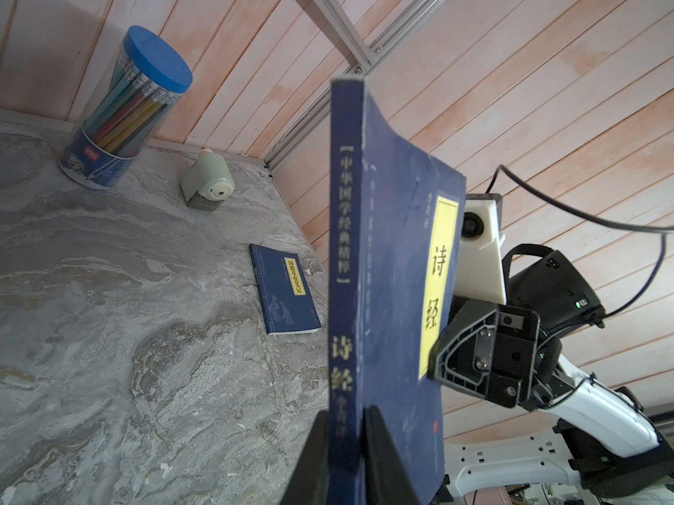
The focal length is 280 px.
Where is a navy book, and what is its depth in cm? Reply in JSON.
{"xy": [396, 192], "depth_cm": 10.2}
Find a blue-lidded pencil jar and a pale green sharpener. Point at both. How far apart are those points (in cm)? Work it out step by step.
Blue-lidded pencil jar: pixel (146, 81), depth ≈ 30.5 cm
Pale green sharpener: pixel (208, 184), depth ≈ 47.7 cm
Gap across the image ≈ 6.6 cm
Depth gap = 47.7 - 30.5 = 17.2 cm
Straight-line distance = sqrt(gap across the image^2 + depth gap^2) = sqrt(6.6^2 + 17.2^2) = 18.4 cm
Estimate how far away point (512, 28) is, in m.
0.61
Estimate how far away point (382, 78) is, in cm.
71.5
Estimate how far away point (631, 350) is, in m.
0.63
